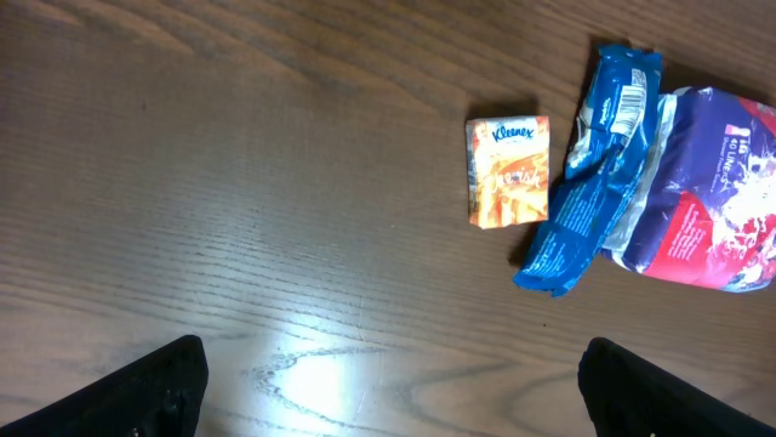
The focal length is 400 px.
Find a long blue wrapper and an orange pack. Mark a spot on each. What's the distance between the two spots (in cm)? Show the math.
Long blue wrapper: at (618, 114), depth: about 26.8 cm
Orange pack: at (507, 141), depth: about 25.9 cm
Offset in the image plane: about 8.3 cm
Depth offset = 26.8 - 25.9 = 0.9 cm
Total distance = sqrt(offset in the image plane^2 + depth offset^2) = sqrt(8.3^2 + 0.9^2) = 8.3 cm
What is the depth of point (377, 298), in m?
0.30
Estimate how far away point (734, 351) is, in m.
0.39
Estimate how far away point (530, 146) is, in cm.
26.3
